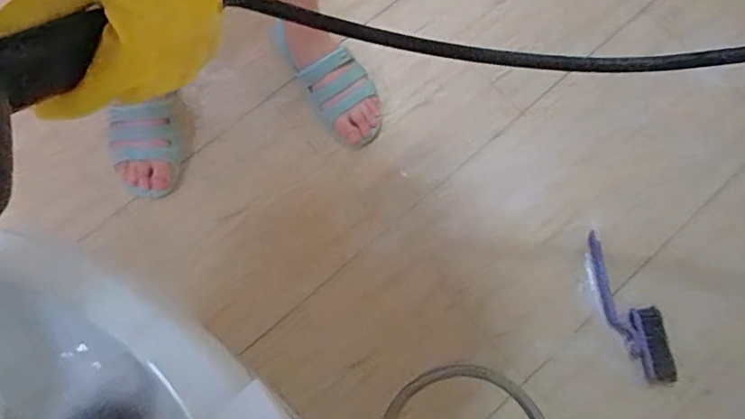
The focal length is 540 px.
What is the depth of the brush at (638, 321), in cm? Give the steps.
Edges: (587, 252), (676, 379)
Physical span parallel to the image plane ≈ 22.3 cm
Apparent span = √((676 − 587)² + (379 − 252)²) = 155 px
Depth = focal length × physical span ÷ apparent span = 540 × 22.3 ÷ 155 = 77.7 cm
